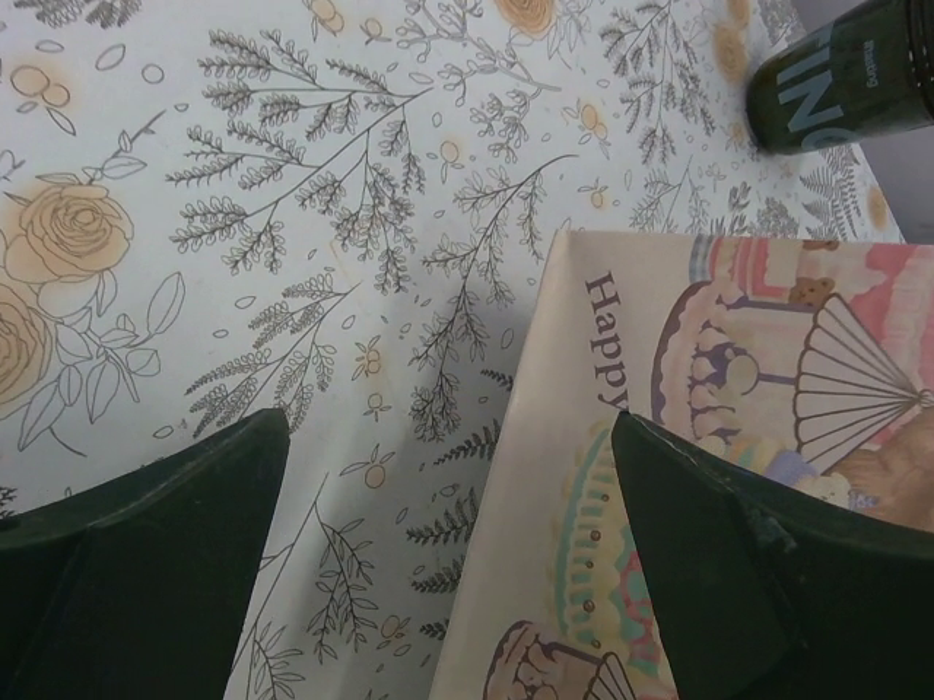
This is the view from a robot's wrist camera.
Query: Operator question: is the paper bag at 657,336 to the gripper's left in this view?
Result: no
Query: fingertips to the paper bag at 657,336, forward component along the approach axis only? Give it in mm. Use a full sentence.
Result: For the fingertips to be even with the paper bag at 657,336, the arm must advance 26 mm.
